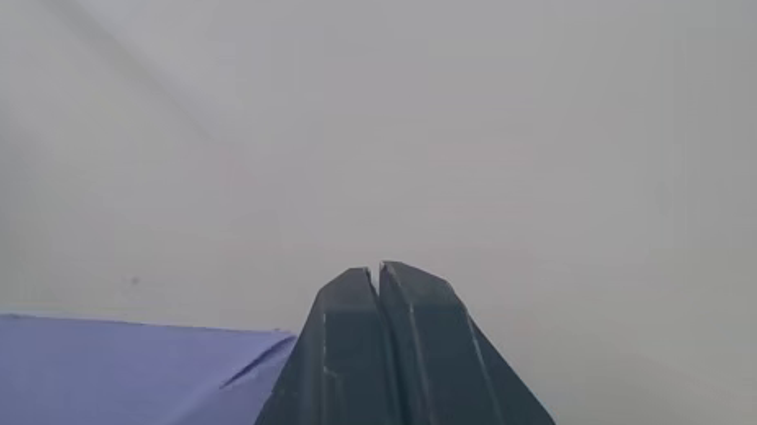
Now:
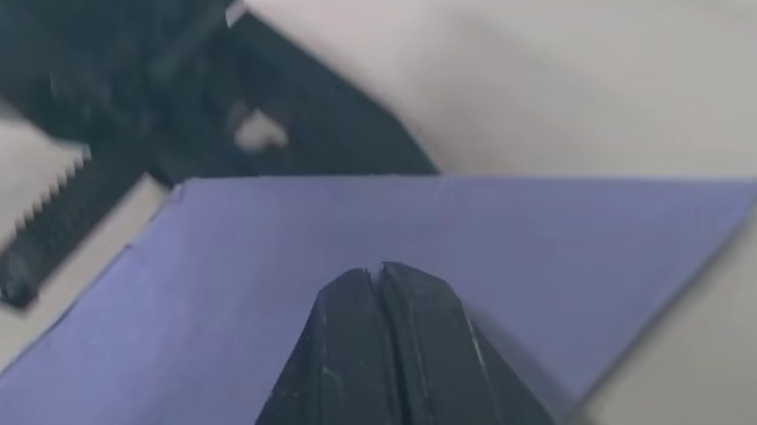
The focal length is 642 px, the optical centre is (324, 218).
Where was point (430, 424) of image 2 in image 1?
on the gripper
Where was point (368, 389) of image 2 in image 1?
on the gripper
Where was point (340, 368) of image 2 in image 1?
on the gripper
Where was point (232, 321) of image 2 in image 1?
out of view
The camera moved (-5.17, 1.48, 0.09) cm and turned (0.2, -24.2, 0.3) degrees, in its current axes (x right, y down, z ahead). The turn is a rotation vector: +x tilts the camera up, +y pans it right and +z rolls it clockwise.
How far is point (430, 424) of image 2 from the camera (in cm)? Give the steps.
Same point in image 1: it moves with the camera, so can't triangulate
Estimated depth ≈ 6.3 cm
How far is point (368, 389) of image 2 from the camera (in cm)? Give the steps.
Same point in image 1: it moves with the camera, so can't triangulate
Estimated depth ≈ 6.5 cm
